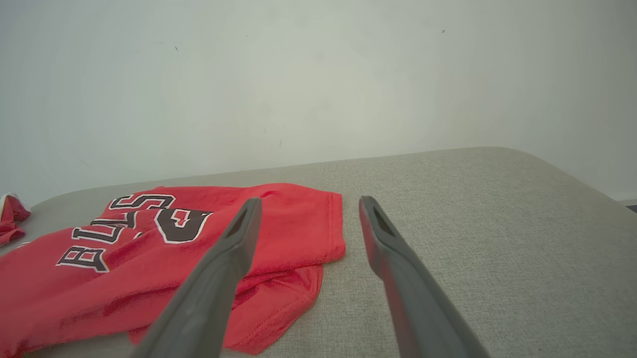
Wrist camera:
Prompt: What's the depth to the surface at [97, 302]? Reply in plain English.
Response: The camera is separated from the surface at [97, 302] by 0.186 meters.

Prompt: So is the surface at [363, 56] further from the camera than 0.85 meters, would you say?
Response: no

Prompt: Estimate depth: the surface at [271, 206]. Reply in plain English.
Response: The estimated depth of the surface at [271, 206] from the camera is 0.290 meters.

